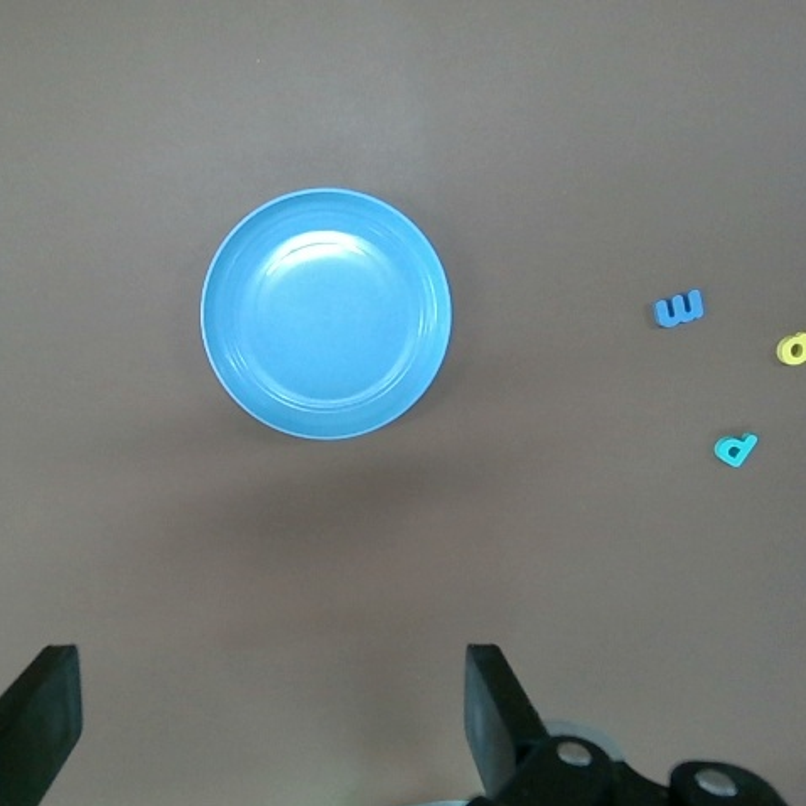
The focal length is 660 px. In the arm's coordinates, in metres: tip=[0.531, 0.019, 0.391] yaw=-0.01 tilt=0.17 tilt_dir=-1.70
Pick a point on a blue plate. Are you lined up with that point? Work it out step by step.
Blue plate: at (327, 311)
Where the gripper would land: (312, 366)
Error right in the picture ≈ 0.014 m
Error up in the picture ≈ 0.045 m
Picture right, in the arm's axes = (cos(yaw), sin(yaw)) = (cos(-0.01), sin(-0.01)) = (1.000, -0.010)
Picture up, in the arm's axes = (-sin(yaw), cos(yaw)) = (0.010, 1.000)
Move = error right × picture right + error up × picture up = 0.014 × (1.000, -0.010) + 0.045 × (0.010, 1.000) = (0.014, 0.045) m
Goal = tip + move = (0.531, 0.019) + (0.014, 0.045) = (0.545, 0.064) m
Distance to move = √(0.014² + 0.045²) = 0.047 m
Lined up (within 0.02 m)? 0.047 ≥ 0.02, so no
